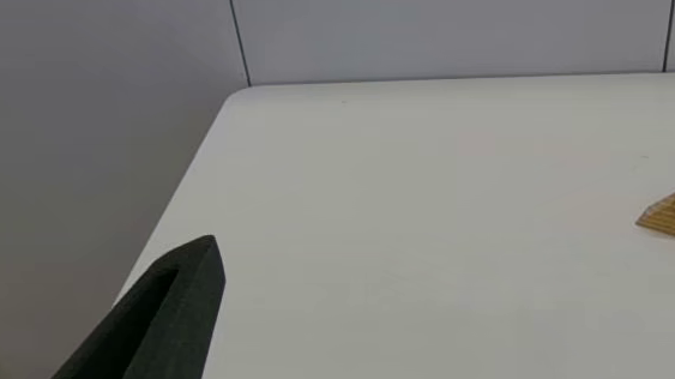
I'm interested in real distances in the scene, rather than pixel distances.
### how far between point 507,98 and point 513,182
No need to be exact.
It comes to 14 centimeters.

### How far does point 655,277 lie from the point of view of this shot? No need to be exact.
It's roughly 47 centimeters from the lens.

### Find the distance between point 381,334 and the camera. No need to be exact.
I'd estimate 46 centimeters.

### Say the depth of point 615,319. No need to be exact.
Roughly 44 centimeters from the viewpoint.

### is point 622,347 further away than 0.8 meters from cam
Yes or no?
No.

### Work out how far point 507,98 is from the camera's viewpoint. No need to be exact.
The depth is 69 centimeters.

